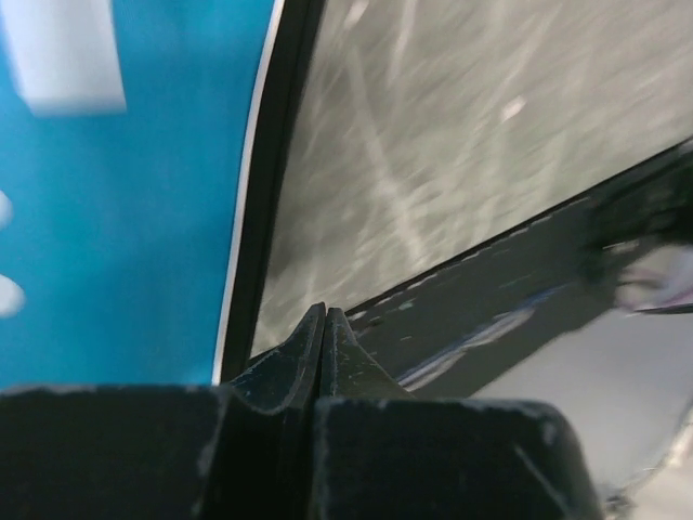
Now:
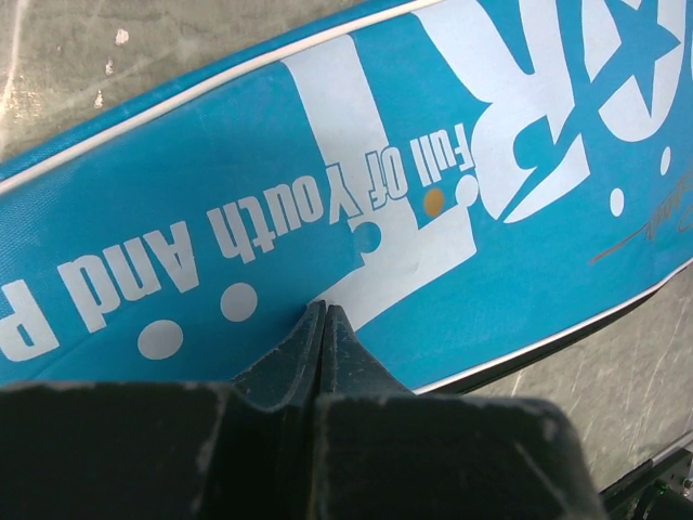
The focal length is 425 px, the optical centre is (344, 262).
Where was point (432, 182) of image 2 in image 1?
out of view
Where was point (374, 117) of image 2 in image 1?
out of view
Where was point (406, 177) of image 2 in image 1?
out of view
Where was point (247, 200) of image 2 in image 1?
out of view
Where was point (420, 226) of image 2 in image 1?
out of view
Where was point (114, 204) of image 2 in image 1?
out of view
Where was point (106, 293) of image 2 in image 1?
out of view
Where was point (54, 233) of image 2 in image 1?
out of view
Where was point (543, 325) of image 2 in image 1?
out of view
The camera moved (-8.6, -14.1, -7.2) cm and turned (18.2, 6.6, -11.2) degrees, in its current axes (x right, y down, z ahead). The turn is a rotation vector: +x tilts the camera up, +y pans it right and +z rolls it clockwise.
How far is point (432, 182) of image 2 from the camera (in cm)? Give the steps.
Match in image 1: out of view, so can't triangulate
Depth by eye ≈ 17.3 cm
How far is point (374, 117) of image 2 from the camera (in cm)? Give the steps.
Match in image 1: out of view, so can't triangulate
Depth by eye ≈ 15.6 cm
